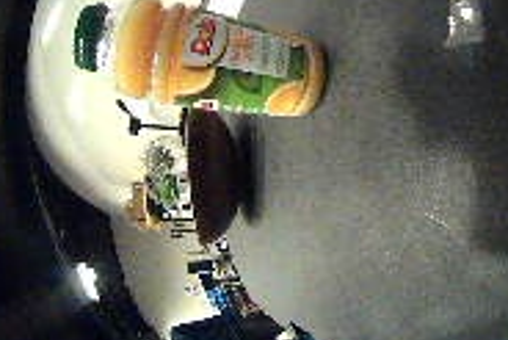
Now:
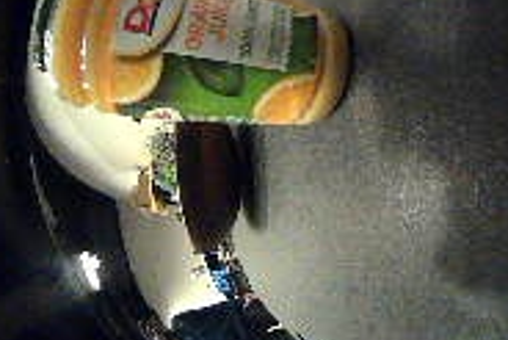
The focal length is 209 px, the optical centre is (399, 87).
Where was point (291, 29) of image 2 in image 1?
[288, 54]
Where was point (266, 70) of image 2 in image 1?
[274, 78]
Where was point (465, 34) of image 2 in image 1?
[387, 54]
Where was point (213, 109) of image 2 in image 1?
[242, 100]
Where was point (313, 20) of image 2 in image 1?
[301, 48]
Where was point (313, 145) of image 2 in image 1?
[302, 134]
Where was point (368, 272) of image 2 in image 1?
[339, 220]
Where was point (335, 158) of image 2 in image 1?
[317, 140]
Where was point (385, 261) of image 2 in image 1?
[348, 206]
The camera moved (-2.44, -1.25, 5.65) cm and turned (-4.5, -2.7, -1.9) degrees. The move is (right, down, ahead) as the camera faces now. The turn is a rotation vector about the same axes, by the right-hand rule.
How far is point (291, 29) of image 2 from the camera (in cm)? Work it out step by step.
Same point in image 1: (288, 54)
Lens distortion: too large to triangulate
Estimated depth: about 8.3 cm
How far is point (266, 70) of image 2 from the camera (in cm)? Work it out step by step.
Same point in image 1: (274, 78)
Lens distortion: too large to triangulate
Estimated depth: about 7.4 cm
